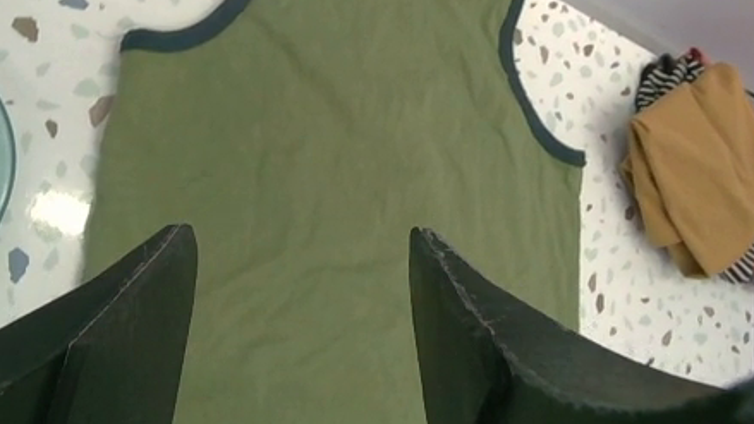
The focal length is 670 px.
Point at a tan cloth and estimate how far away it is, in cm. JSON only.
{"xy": [710, 181], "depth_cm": 71.1}
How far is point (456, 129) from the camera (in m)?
0.633
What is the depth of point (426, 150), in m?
0.610
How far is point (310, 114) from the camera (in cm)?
55.7
